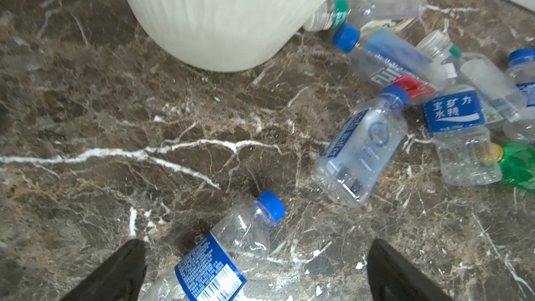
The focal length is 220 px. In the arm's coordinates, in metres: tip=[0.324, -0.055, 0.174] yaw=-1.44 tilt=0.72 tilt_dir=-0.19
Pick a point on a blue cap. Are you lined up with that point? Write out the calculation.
Blue cap: at (268, 199)
Where the gripper would land if lowered vertically: (214, 206)
Gap right in the picture ≈ 0.052 m
Gap up in the picture ≈ 0.008 m
Picture right, in the arm's axes = (cos(yaw), sin(yaw)) = (cos(-1.44), sin(-1.44)) = (0.130, -0.991)
Picture up, in the arm's axes = (-sin(yaw), cos(yaw)) = (0.991, 0.130)
Move = gap right × picture right + gap up × picture up = 0.052 × (0.130, -0.991) + 0.008 × (0.991, 0.130) = (0.015, -0.050) m
Goal = tip + move = (0.324, -0.055) + (0.015, -0.050) = (0.339, -0.105) m
Distance to move = √(0.015² + (-0.050)²) = 0.052 m
Lined up (within 0.02 m)? 0.052 ≥ 0.02, so no
